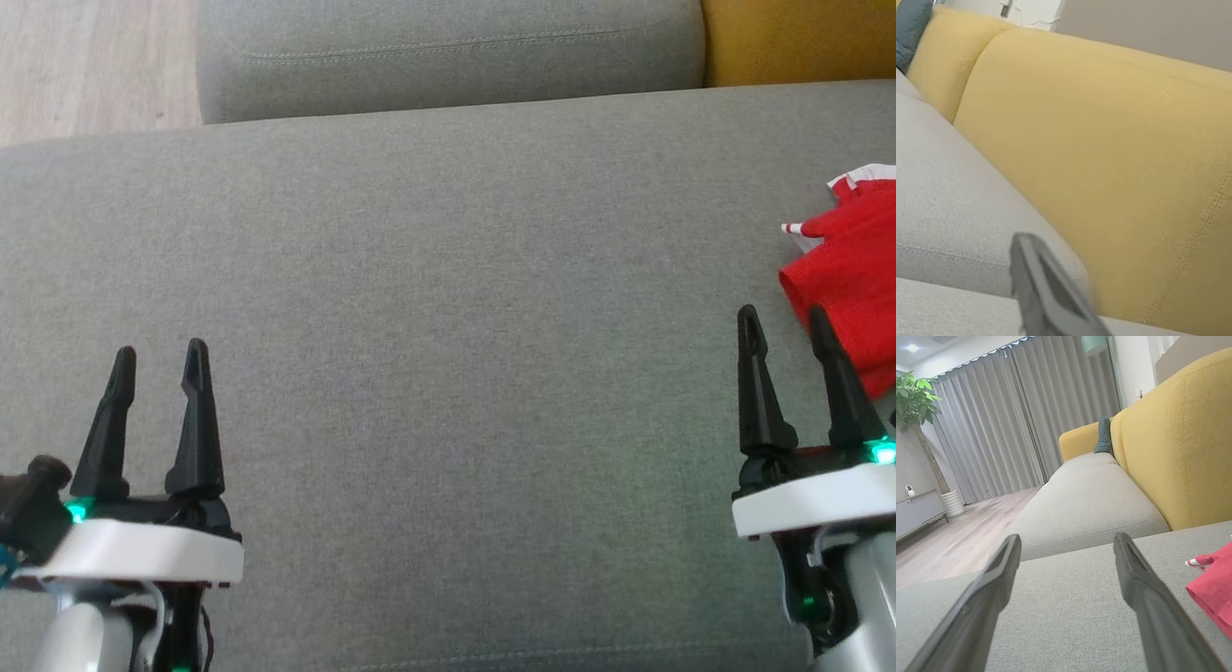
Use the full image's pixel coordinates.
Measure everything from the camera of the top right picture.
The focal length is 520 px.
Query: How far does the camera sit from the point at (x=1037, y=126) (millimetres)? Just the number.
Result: 1200
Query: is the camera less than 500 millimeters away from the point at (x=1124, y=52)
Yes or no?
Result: No
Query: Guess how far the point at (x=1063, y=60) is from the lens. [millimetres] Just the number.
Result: 1229
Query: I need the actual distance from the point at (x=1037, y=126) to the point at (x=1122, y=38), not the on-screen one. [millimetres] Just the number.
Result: 555
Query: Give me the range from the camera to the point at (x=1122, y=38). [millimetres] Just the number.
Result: 1631
